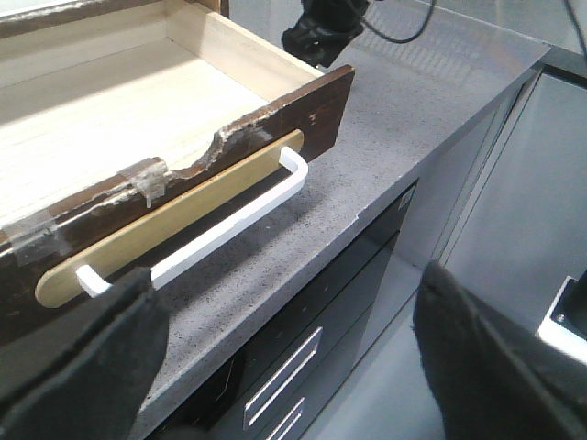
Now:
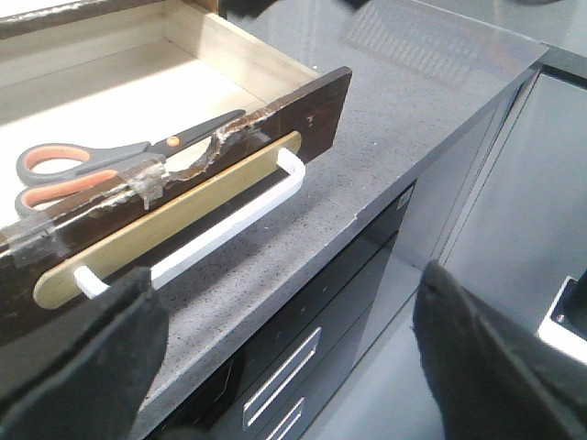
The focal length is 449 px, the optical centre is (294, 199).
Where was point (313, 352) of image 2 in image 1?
[313, 352]
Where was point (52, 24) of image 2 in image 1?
[54, 23]
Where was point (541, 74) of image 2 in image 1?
[543, 74]
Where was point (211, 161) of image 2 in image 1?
[213, 160]
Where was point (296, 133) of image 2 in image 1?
[299, 131]
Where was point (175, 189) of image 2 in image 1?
[177, 187]
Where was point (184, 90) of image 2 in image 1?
[186, 89]
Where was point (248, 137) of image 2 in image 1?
[250, 136]
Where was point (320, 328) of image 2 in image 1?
[321, 328]
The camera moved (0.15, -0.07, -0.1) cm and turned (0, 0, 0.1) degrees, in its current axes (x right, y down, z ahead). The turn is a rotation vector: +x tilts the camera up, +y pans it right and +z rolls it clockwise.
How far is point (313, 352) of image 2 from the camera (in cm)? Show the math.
In image 1: (313, 352)
Lens distortion: small
Without the rotation = (313, 352) rotated by (0, 0, -0.1) degrees = (313, 352)
Disparity in x = 313 - 313 = 0 px, too small to triangulate
Estimated depth ≈ 68.2 cm
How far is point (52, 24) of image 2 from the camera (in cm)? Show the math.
In image 1: (54, 23)
Lens distortion: small
Without the rotation = (54, 23) rotated by (0, 0, -0.1) degrees = (54, 23)
Disparity in x = 54 - 52 = 2 px, too small to triangulate
Estimated depth ≈ 31.7 cm
